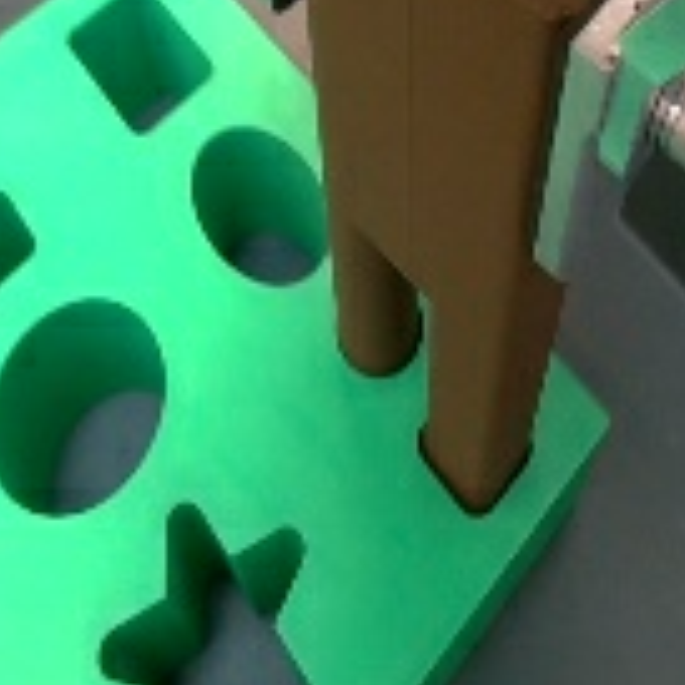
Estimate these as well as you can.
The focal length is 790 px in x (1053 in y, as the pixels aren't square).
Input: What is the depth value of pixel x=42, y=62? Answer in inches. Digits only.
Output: 11
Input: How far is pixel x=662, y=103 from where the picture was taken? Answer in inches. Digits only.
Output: 4
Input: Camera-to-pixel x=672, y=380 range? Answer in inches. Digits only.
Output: 11
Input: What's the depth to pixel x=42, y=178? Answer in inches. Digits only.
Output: 11
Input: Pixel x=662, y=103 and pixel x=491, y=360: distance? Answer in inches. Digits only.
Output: 3
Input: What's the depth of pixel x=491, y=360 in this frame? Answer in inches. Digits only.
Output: 6
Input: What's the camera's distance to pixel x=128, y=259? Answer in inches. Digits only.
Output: 10
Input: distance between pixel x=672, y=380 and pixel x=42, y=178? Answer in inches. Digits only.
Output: 9
